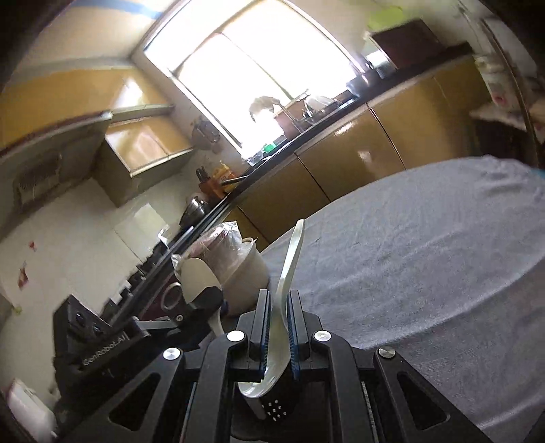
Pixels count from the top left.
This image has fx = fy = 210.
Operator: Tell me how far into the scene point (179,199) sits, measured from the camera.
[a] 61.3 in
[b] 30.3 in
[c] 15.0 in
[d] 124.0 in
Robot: [a]
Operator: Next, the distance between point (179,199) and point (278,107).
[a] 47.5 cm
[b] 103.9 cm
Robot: [b]
